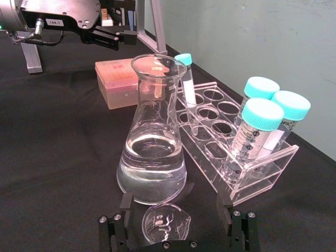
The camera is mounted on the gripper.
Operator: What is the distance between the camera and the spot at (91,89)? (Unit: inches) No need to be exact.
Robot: Approximately 16 in
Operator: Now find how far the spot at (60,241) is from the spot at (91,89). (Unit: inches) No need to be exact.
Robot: Approximately 11 in
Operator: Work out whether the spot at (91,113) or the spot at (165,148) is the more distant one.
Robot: The spot at (91,113)
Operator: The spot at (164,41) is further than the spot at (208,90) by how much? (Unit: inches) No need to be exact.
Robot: Approximately 10 in
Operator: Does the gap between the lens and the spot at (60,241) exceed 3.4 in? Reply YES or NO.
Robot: YES
